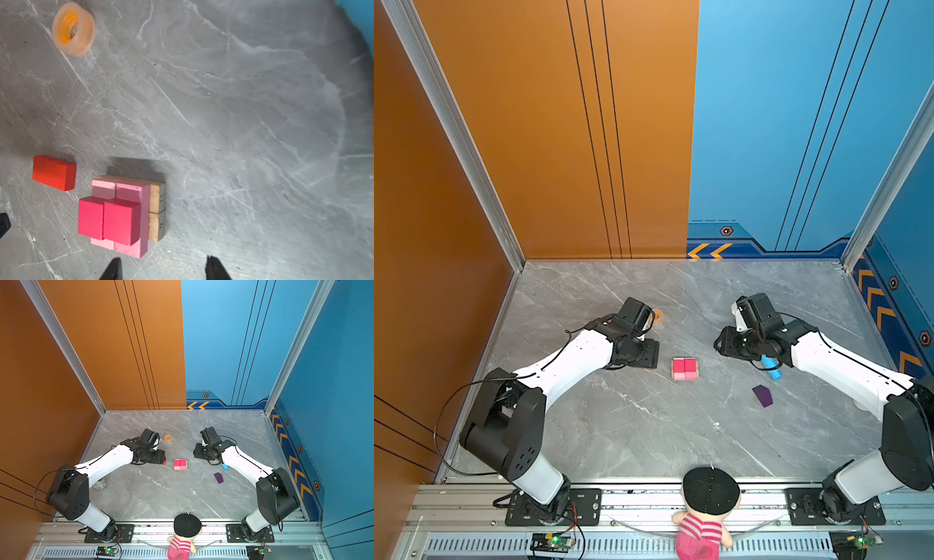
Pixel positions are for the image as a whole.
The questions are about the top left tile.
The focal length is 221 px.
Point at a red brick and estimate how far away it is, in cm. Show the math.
Pixel: (55, 172)
Edges: (50, 186), (57, 159)
Apparent size = sqrt((57 - 50)^2 + (186 - 159)^2) = 28 px
Physical size ≈ 3.3 cm
Depth = focal length * physical size / apparent size = 221 * 3.3 / 28 = 26.0 cm
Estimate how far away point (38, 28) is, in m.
0.302
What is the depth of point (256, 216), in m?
0.181
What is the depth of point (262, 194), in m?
0.179
